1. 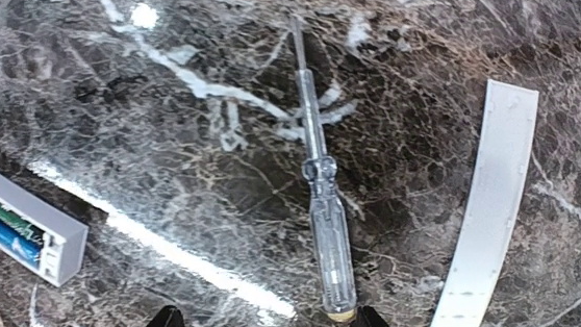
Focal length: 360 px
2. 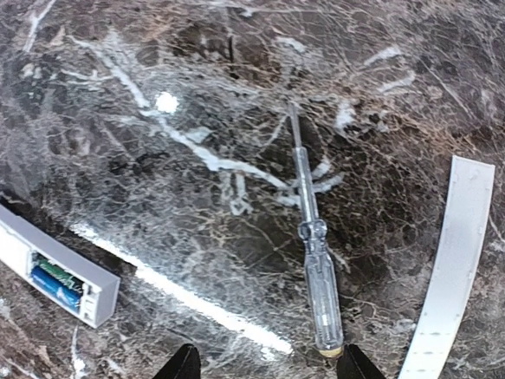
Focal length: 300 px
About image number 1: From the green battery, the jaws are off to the right as seen in the photo.
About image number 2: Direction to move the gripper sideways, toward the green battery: left.
